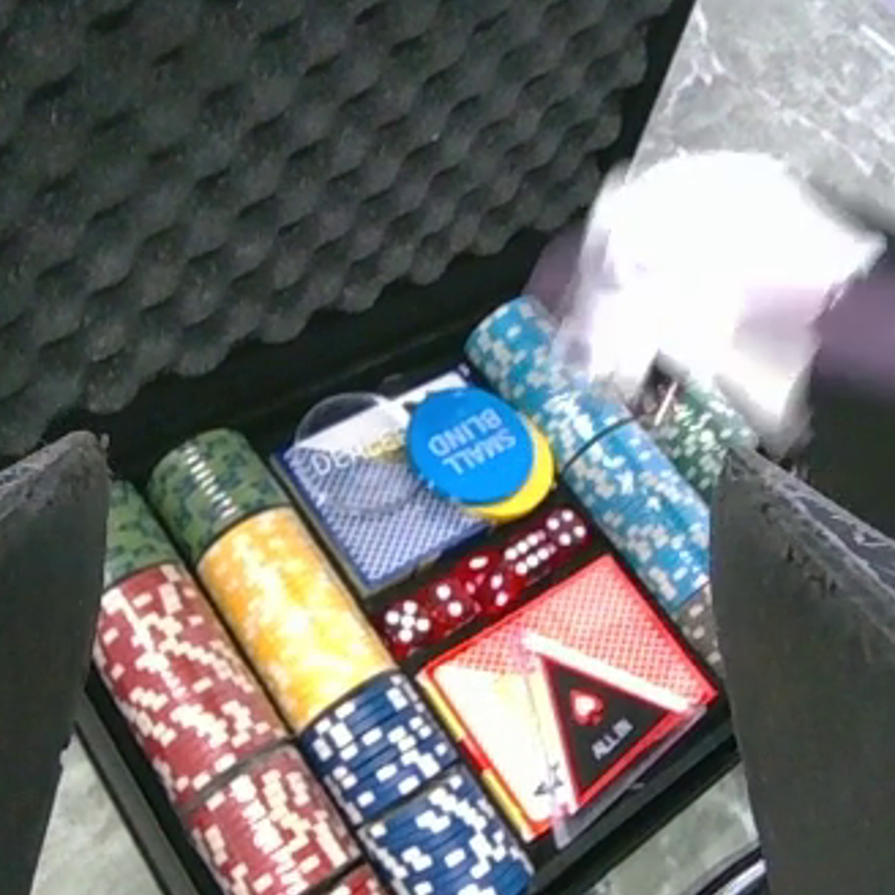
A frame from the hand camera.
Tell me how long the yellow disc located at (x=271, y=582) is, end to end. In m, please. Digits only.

0.066

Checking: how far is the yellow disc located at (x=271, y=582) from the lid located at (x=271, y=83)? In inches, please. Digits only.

6.4

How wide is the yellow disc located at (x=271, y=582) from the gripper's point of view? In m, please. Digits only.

0.038

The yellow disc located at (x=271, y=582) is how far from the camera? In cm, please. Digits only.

38.9

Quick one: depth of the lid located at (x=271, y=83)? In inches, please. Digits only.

13.8

